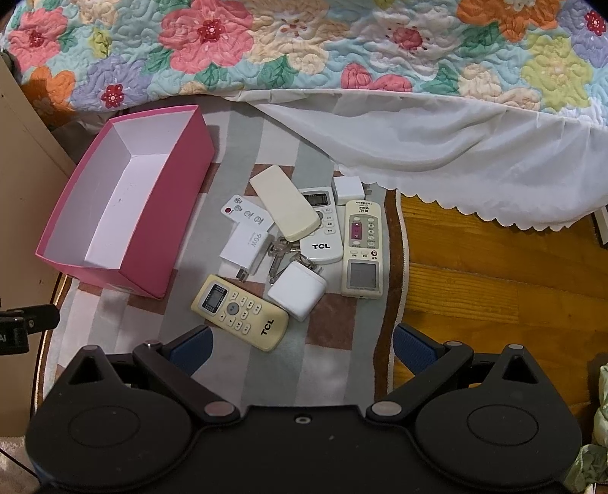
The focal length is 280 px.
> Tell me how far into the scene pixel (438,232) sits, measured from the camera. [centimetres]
~39 centimetres
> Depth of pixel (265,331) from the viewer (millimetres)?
~321 millimetres
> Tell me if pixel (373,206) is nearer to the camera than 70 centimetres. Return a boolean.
true
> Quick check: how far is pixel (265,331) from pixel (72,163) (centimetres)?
~48 centimetres
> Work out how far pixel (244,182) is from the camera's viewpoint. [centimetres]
~43 centimetres
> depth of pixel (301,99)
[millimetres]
~389 millimetres
